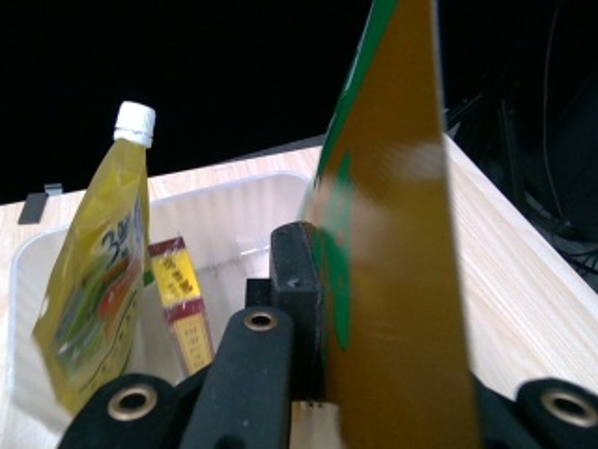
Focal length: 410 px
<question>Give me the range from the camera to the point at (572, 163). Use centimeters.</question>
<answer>122.4 cm</answer>
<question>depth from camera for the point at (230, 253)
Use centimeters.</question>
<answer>39.7 cm</answer>
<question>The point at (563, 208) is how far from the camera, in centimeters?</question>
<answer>129.8 cm</answer>
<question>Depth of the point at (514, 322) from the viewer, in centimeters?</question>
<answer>38.6 cm</answer>
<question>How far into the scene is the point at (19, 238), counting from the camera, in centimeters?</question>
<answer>39.6 cm</answer>
